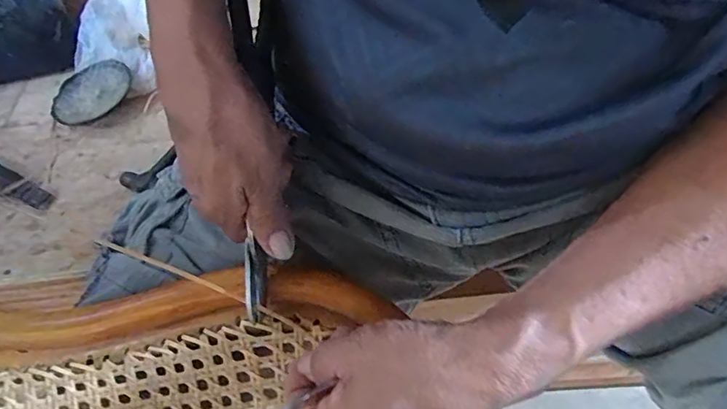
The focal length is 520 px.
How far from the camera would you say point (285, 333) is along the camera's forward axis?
1.088ft

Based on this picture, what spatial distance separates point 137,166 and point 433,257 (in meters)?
0.344

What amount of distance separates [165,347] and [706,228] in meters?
0.306

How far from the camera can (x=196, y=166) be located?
27.2cm

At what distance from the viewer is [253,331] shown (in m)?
0.331

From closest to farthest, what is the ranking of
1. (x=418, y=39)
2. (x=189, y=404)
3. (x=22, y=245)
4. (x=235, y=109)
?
(x=418, y=39) → (x=235, y=109) → (x=189, y=404) → (x=22, y=245)

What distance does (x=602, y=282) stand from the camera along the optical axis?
0.241 meters

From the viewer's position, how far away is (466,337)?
0.245m

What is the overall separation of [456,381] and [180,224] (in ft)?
0.735

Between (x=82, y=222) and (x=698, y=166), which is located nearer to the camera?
(x=698, y=166)

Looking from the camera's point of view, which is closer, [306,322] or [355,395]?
[355,395]

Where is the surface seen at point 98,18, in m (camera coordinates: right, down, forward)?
(-0.308, -0.215, 0.595)

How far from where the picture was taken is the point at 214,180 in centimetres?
27.3

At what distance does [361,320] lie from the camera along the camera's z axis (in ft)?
1.093

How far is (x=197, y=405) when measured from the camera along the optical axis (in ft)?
1.062

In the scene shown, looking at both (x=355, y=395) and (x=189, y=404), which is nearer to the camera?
(x=355, y=395)

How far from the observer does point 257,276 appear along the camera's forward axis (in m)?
0.315

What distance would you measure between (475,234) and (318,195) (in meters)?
0.105

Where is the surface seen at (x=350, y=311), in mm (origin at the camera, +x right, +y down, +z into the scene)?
(-9, 70, 334)

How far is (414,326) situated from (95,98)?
50.3 centimetres

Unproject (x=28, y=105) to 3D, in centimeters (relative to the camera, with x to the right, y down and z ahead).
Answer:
(-40.1, -11.8, 60.2)

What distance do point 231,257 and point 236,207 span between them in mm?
74

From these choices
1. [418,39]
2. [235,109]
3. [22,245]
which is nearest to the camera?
[418,39]
